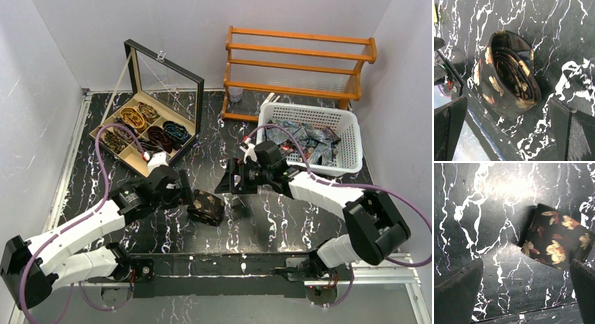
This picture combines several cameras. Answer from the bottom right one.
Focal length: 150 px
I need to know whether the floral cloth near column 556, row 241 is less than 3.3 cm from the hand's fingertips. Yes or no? No
